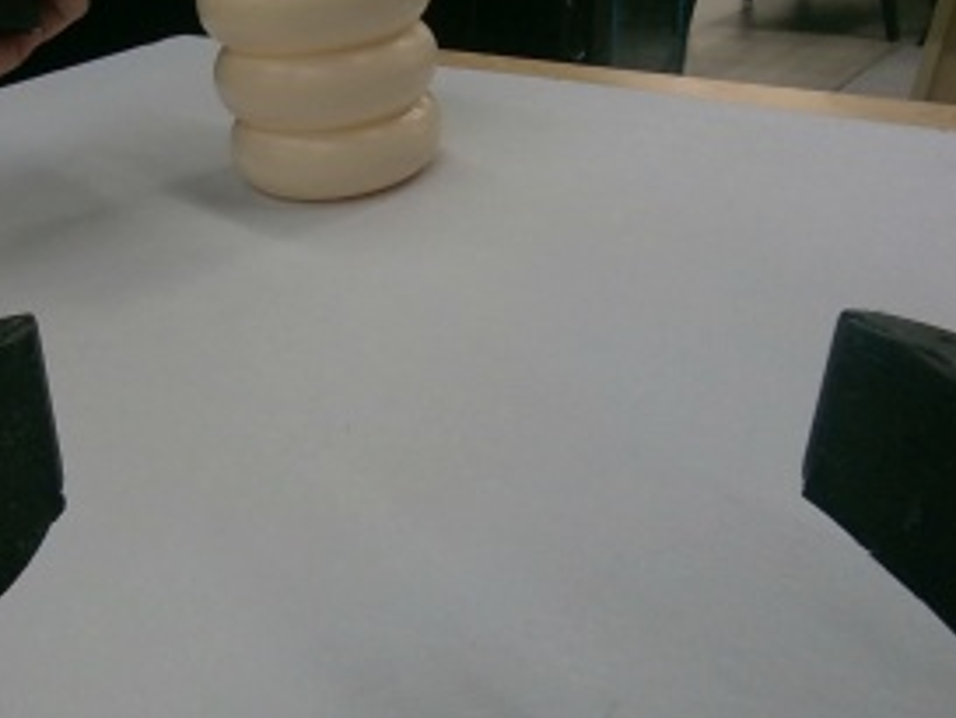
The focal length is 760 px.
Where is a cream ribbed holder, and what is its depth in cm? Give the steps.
Position in the image: (323, 71)
Opposite edges: (217, 93), (435, 43)
Apparent size = √((435 - 217)² + (93 - 43)²) = 224 px
Real size ≈ 9.9 cm
Distance = focal length × real size / apparent size = 760 × 9.9 / 224 = 33.6 cm
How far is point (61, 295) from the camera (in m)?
0.303
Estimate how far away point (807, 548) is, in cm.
16.5
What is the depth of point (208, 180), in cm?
39.0
